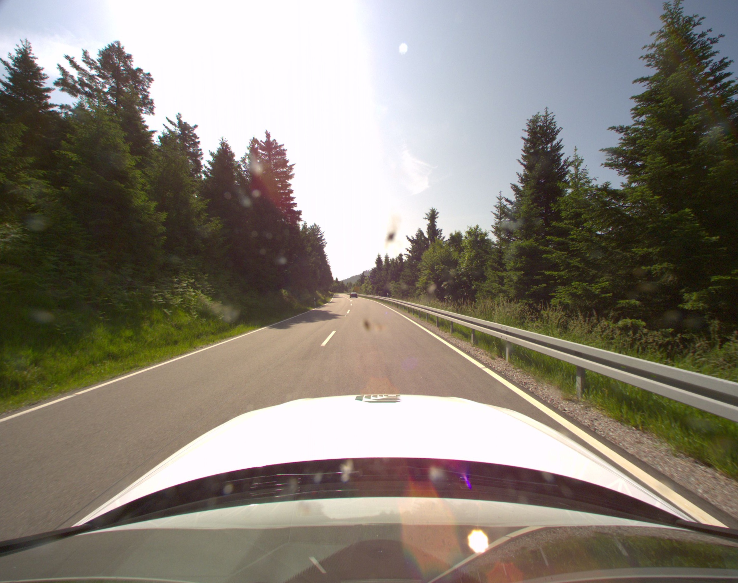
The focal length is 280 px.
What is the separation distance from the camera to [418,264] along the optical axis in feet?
137

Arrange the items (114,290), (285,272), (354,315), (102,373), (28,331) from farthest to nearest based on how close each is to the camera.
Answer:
(285,272) → (354,315) → (114,290) → (28,331) → (102,373)

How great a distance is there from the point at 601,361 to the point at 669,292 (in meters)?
10.9

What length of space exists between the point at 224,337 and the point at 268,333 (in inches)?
64.3

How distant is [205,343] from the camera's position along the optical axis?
964 cm

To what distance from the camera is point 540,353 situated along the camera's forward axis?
16.4 feet

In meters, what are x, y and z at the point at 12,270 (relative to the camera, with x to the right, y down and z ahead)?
(-10.02, -0.55, 7.66)

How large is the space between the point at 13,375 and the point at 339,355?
6.56 meters

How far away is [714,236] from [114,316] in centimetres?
1923

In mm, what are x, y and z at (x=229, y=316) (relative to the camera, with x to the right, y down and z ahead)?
(-8043, 1438, 15379)

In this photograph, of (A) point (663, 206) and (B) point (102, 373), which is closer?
(B) point (102, 373)

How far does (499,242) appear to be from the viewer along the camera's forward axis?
20.7 m

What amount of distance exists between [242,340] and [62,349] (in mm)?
4206

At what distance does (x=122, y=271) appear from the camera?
1197 centimetres

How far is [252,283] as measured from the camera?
2560cm

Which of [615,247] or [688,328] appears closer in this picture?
[688,328]

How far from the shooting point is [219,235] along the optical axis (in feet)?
67.3

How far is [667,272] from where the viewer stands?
895 cm

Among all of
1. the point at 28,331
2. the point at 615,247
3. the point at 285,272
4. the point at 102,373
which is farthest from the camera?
the point at 285,272

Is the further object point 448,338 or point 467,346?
point 448,338

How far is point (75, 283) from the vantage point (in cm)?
926

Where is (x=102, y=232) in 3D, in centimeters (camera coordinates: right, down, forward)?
(-1160, -242, 1180)

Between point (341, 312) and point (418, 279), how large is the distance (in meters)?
20.1
